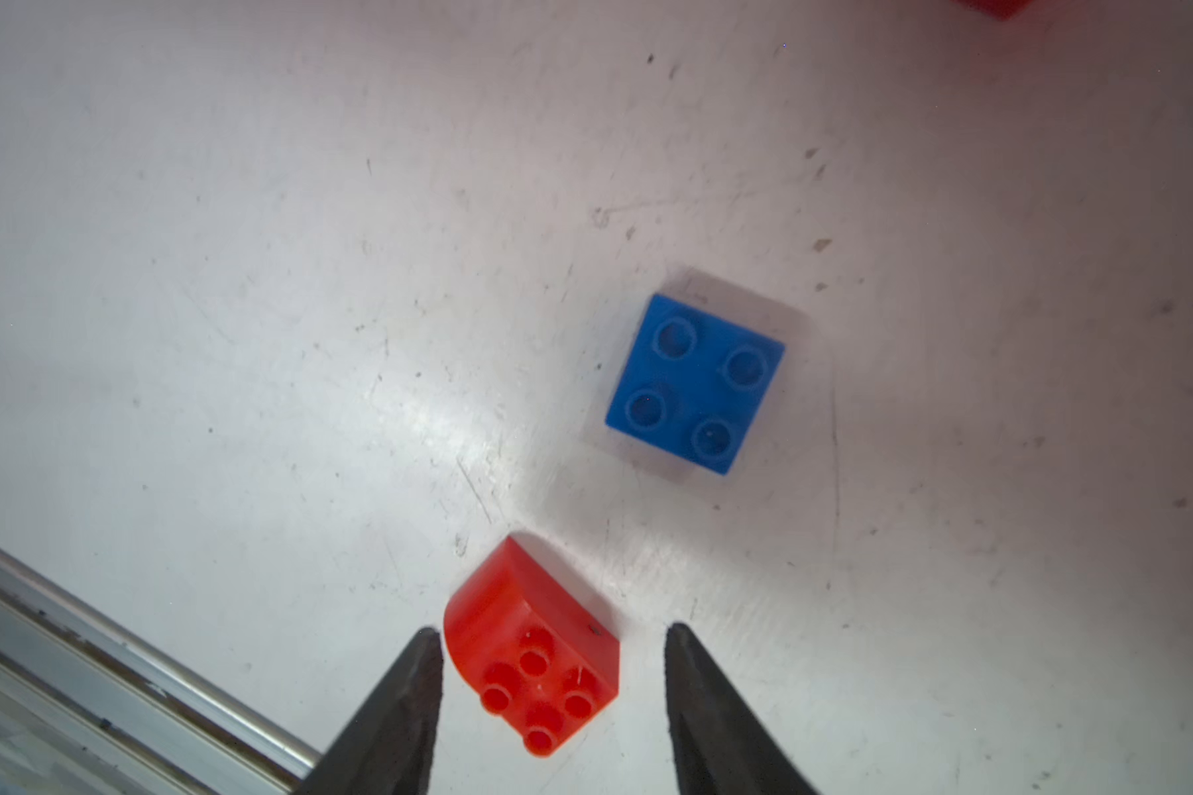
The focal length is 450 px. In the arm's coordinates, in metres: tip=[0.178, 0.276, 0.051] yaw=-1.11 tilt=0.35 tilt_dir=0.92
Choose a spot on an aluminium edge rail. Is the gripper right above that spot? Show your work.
Aluminium edge rail: pixel (113, 654)
Spot straight below the gripper: (583, 548)
Error right in the image ≈ -0.187 m
Error up in the image ≈ -0.060 m
Image right, in the arm's axes = (cos(yaw), sin(yaw)) = (cos(-1.11), sin(-1.11)) = (0.445, -0.896)
Image up, in the arm's axes = (-sin(yaw), cos(yaw)) = (0.896, 0.445)
Move = error right × image right + error up × image up = -0.187 × (0.445, -0.896) + (-0.060) × (0.896, 0.445) = (-0.137, 0.141) m
Goal = tip + move = (0.178, 0.276) + (-0.137, 0.141) = (0.041, 0.417) m
Distance to move = √((-0.137)² + 0.141²) = 0.197 m
Lined up (within 0.02 m)? 0.197 ≥ 0.02, so no
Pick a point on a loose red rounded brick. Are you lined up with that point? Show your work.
Loose red rounded brick: pixel (533, 681)
Spot straight below the gripper: (583, 548)
Error right in the image ≈ -0.011 m
Error up in the image ≈ -0.029 m
Image right, in the arm's axes = (cos(yaw), sin(yaw)) = (cos(-1.11), sin(-1.11)) = (0.445, -0.896)
Image up, in the arm's axes = (-sin(yaw), cos(yaw)) = (0.896, 0.445)
Move = error right × image right + error up × image up = -0.011 × (0.445, -0.896) + (-0.029) × (0.896, 0.445) = (-0.031, -0.003) m
Goal = tip + move = (0.178, 0.276) + (-0.031, -0.003) = (0.147, 0.273) m
Distance to move = √((-0.031)² + (-0.003)²) = 0.031 m
Lined up (within 0.02 m)? 0.031 ≥ 0.02, so no
